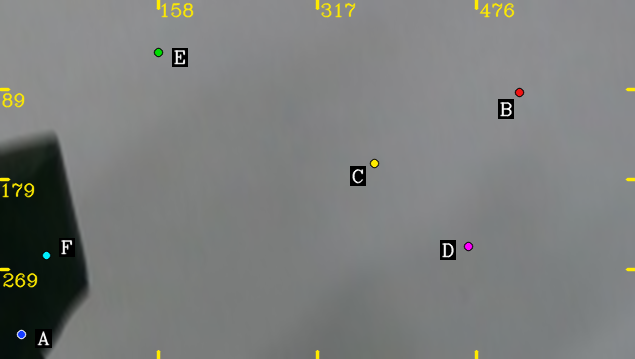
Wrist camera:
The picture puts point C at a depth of 0.166 m.
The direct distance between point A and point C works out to 0.104 m.
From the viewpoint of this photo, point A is 0.079 m away.
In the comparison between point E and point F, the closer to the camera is point F.
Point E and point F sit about 0.115 m from each other.
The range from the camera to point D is 0.153 m.
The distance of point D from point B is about 0.048 m.
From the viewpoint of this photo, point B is 0.171 m away.
